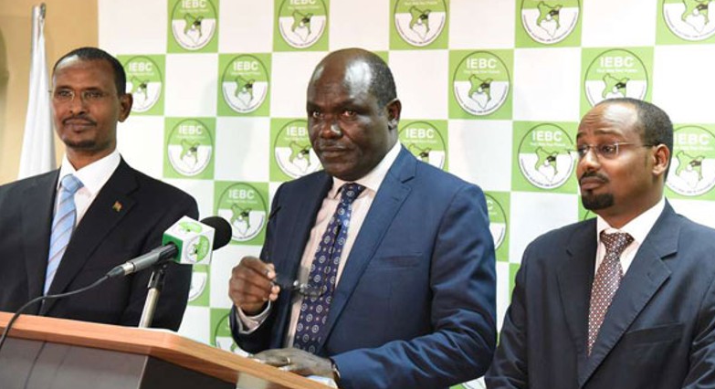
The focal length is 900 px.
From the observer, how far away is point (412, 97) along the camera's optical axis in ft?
12.3

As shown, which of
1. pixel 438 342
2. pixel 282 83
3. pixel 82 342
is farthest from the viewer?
pixel 282 83

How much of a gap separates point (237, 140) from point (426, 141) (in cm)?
89

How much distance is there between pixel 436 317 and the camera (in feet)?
9.50

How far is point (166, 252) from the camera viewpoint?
2077mm

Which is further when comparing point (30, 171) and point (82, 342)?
point (30, 171)

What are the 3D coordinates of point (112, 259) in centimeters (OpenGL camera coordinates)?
(-86, -23, -314)

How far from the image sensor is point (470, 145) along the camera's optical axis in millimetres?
3646

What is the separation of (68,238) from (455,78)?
164cm

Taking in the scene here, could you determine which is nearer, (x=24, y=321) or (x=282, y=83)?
(x=24, y=321)

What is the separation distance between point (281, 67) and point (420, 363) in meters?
1.71

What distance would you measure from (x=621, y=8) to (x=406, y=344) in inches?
62.8

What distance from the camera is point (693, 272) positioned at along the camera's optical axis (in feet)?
8.77

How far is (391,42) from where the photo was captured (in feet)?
12.4

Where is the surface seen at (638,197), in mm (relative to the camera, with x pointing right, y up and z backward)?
(896, -10, -2858)

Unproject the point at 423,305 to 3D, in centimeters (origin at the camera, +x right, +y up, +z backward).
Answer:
(22, -36, -294)

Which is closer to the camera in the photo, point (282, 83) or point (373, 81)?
point (373, 81)

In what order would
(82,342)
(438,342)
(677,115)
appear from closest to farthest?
1. (82,342)
2. (438,342)
3. (677,115)

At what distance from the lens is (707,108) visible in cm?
330

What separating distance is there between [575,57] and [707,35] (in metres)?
0.48

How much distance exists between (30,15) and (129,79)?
2.70ft

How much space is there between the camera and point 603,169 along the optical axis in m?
2.85

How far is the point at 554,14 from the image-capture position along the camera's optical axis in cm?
354
